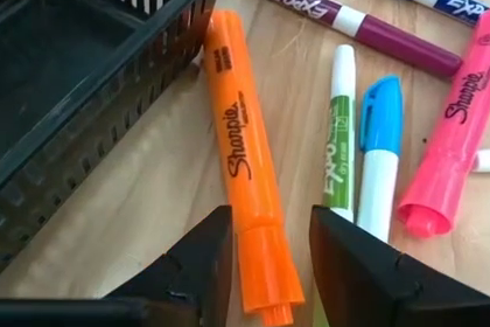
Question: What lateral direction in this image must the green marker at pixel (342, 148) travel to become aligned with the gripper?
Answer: left

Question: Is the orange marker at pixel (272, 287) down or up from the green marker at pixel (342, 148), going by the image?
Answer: down

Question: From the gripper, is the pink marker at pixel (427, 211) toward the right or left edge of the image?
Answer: right

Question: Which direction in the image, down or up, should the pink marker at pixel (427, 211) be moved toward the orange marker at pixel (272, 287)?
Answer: down

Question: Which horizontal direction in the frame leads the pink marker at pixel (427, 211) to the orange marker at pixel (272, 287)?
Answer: left

